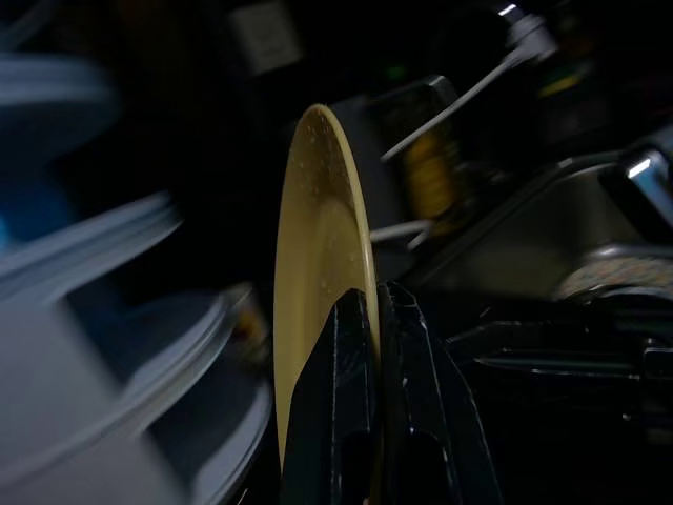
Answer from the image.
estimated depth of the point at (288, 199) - 23.2 centimetres.
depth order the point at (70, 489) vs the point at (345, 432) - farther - The point at (70, 489).
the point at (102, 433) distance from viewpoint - 24.8 centimetres.
